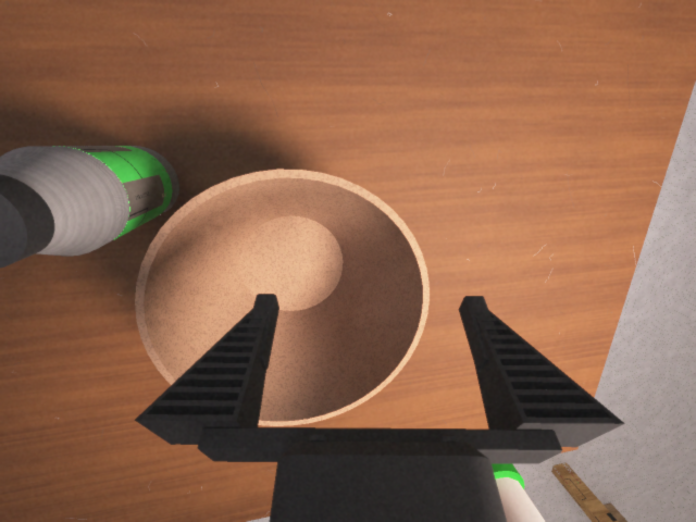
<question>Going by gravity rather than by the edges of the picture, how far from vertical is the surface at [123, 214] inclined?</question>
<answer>About 0°.</answer>
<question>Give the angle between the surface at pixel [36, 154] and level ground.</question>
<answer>About 67°.</answer>
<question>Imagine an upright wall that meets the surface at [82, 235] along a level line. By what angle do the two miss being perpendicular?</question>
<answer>About 67°.</answer>
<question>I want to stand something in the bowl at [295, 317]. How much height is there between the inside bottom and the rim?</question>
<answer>About 8 centimeters.</answer>
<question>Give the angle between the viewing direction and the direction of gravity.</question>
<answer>About 23°.</answer>
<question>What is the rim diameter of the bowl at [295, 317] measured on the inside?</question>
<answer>About 15 centimeters.</answer>
